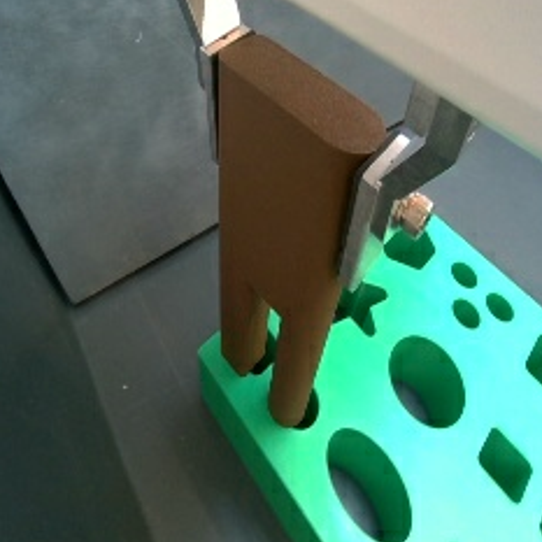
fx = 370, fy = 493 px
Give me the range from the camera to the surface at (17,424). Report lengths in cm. 24.9cm
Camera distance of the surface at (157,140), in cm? 32.4cm
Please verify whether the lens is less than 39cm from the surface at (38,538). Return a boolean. true
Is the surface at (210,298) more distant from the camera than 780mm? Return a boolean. false
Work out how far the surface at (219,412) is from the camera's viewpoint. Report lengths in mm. 253mm
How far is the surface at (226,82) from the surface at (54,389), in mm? 229mm
